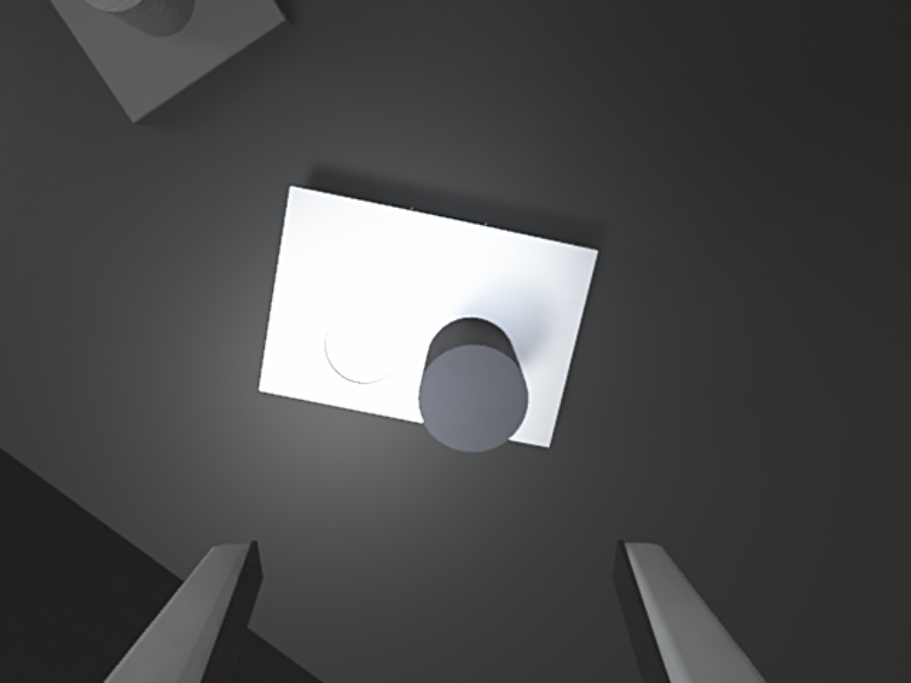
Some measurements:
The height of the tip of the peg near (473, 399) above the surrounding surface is 5.1 centimetres.
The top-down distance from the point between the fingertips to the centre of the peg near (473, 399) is 1.1 centimetres.
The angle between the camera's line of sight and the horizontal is 78 degrees.
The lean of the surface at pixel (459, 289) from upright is 90 degrees.
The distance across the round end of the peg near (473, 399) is 3.5 centimetres.
